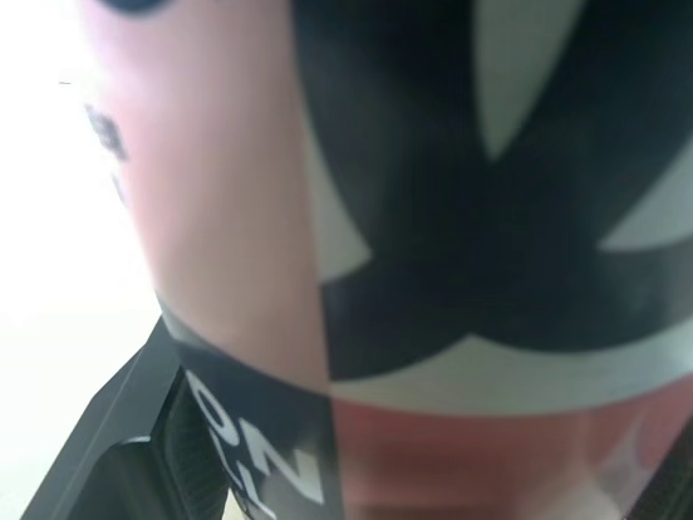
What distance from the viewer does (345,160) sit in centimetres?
3.8

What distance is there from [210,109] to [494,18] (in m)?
0.02

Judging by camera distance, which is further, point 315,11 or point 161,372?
point 161,372

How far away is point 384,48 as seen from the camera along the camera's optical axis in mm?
33

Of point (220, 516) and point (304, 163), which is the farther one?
point (220, 516)

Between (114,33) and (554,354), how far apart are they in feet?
0.15

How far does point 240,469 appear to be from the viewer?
0.200 ft

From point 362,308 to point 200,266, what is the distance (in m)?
0.02

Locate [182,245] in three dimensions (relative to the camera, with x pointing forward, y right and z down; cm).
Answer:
(5.0, -1.6, -0.1)

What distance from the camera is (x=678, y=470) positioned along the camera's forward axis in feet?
0.19

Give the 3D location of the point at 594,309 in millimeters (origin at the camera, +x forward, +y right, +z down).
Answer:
(41, 21, 4)

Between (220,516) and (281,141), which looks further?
(220,516)

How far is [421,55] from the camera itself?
0.107 ft

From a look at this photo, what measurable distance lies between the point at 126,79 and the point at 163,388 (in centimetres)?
3.8

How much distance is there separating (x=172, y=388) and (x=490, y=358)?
40 mm

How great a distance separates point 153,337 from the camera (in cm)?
7.1

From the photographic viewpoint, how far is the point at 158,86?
4.1 centimetres

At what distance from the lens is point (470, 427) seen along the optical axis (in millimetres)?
49

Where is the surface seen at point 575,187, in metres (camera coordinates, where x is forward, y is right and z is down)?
(0.036, 0.017, -0.005)

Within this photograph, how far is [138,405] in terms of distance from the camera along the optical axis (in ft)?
0.20

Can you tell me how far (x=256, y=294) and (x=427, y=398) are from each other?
19mm
